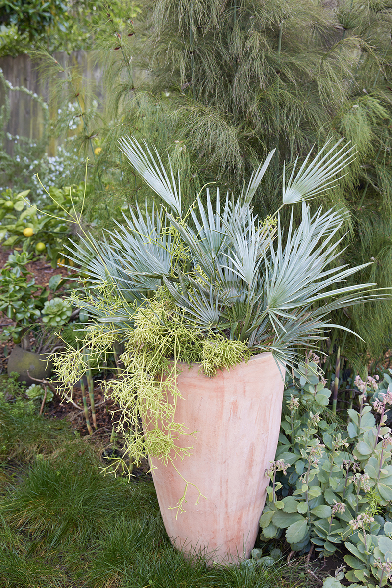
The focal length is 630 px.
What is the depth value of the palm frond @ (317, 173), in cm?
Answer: 206.3 cm
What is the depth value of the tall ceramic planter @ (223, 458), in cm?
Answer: 203.9 cm
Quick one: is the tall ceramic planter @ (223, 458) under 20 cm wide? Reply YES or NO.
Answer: NO
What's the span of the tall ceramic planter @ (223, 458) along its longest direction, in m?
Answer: 0.670 m
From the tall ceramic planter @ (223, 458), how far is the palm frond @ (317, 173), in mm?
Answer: 981 mm
